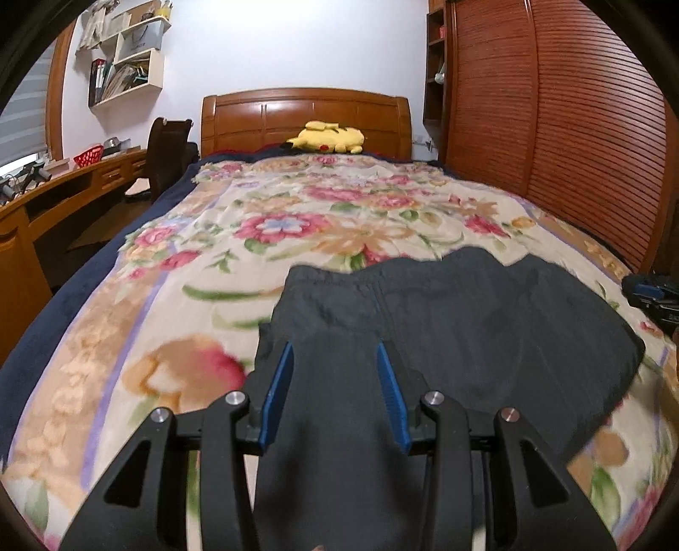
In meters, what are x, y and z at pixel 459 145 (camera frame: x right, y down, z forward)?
(0.761, -0.852, 1.337)

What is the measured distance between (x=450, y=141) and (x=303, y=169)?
991mm

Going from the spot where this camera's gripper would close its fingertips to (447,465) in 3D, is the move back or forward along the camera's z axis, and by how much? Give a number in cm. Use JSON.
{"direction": "back", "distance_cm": 8.2}

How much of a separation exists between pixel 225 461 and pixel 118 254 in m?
0.613

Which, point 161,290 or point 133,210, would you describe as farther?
point 133,210

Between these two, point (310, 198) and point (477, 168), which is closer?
point (310, 198)

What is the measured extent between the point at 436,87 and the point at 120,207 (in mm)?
2271

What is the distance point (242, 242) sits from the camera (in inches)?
19.01

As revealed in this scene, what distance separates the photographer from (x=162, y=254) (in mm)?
438

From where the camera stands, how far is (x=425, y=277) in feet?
1.090

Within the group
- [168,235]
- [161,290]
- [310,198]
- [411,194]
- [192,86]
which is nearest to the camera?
[161,290]

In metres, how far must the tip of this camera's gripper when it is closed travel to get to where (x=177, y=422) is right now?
0.086

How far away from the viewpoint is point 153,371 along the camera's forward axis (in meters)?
0.214

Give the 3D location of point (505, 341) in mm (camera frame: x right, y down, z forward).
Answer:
(162, 58, 210)

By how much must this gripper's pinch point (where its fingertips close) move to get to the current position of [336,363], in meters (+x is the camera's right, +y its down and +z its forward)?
(-0.001, 0.035, 0.086)

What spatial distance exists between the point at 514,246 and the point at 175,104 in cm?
209.1

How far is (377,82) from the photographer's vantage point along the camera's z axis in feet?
4.934

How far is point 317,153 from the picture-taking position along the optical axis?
1399mm

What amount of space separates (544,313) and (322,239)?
15.86 inches

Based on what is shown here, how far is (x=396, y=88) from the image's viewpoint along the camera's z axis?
1.548 m

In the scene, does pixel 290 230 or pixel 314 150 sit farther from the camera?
pixel 314 150

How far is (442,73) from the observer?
1.256 metres

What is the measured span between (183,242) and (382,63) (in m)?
1.927

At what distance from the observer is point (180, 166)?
1.093 metres

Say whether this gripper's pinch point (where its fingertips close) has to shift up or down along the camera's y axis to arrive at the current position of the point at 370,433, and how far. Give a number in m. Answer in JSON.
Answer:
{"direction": "down", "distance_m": 0.070}

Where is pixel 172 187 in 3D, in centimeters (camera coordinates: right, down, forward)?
(-74.2, -42.4, 94.9)

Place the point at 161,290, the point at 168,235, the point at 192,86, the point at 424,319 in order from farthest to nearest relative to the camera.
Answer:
the point at 192,86, the point at 168,235, the point at 161,290, the point at 424,319
